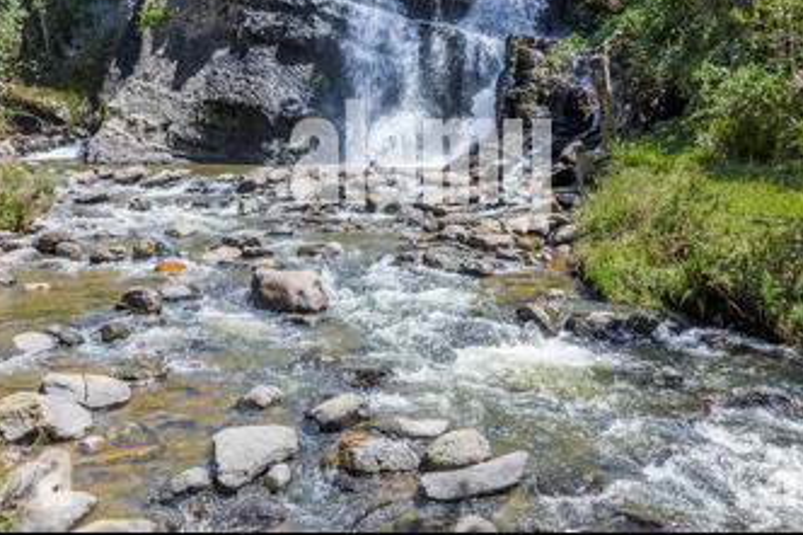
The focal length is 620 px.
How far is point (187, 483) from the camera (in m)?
3.559
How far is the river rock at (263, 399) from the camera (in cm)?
457.2
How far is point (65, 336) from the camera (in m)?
5.512
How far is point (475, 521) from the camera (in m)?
3.242
